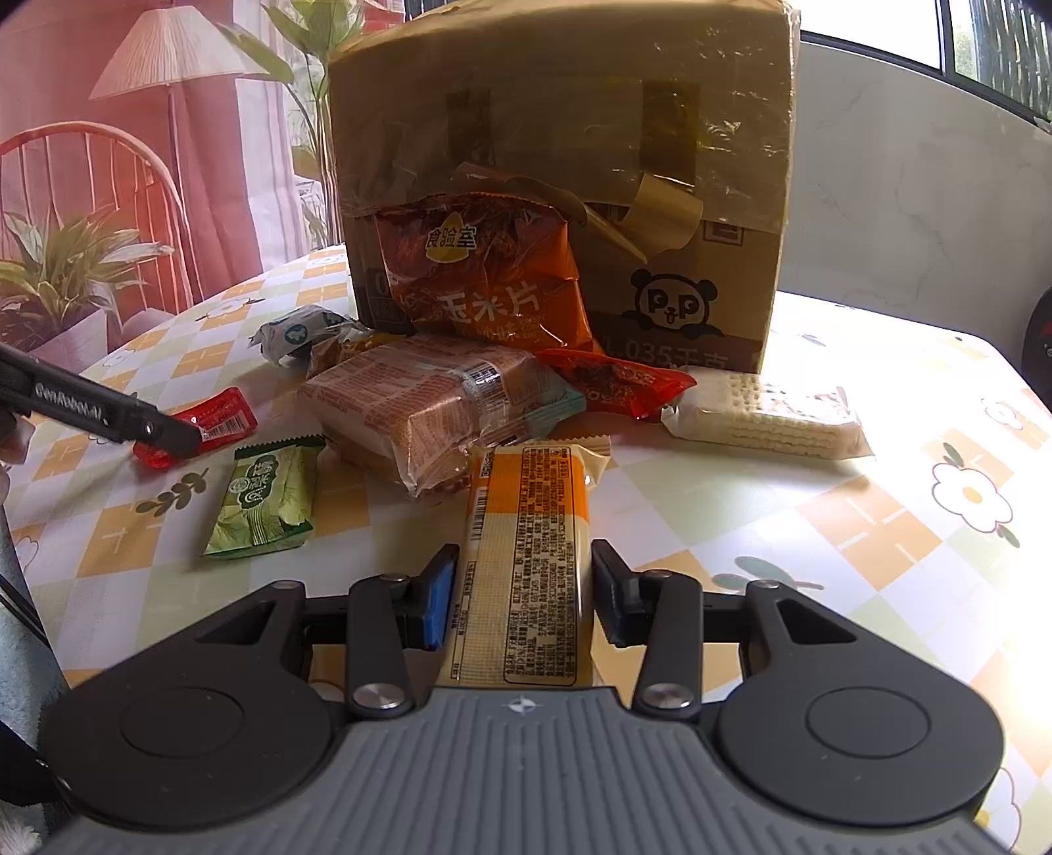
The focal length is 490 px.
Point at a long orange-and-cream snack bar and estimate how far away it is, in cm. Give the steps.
Pixel: (526, 553)
Edges: (466, 561), (590, 569)
Span in pixels = sqrt((590 - 466)^2 + (569 - 561)^2) = 124 px
Real span: about 3.0 cm
Depth = focal length * real span / span in pixels = 490 * 3.0 / 124 = 11.9 cm
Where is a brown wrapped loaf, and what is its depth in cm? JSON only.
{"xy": [428, 402], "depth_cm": 18.9}
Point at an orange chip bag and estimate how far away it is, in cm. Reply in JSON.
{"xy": [487, 277], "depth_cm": 21.7}
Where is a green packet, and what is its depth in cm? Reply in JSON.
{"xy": [263, 500], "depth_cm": 18.3}
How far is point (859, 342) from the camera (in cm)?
32.7
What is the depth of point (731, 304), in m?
0.23
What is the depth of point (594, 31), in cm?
17.7
